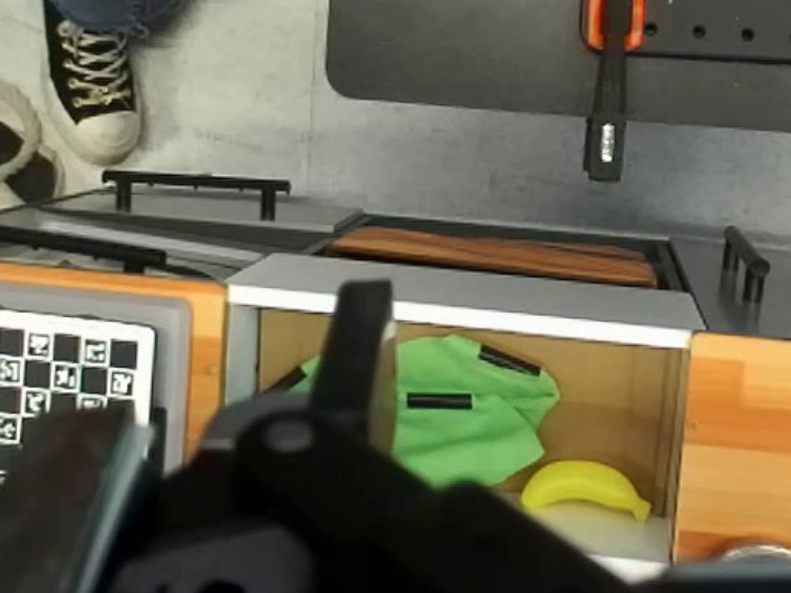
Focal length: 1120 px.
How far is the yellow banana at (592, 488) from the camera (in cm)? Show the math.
Actual size ≈ 8.5 cm
Opposite edges: (527, 481), (639, 494)
Apparent size = √((639 - 527)² + (494 - 481)²) = 113 px
Depth = focal length · actual size / apparent size = 1120 · 8.5 / 113 = 84.2 cm
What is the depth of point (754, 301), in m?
0.882
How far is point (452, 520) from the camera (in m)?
0.092
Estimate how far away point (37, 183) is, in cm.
144.9
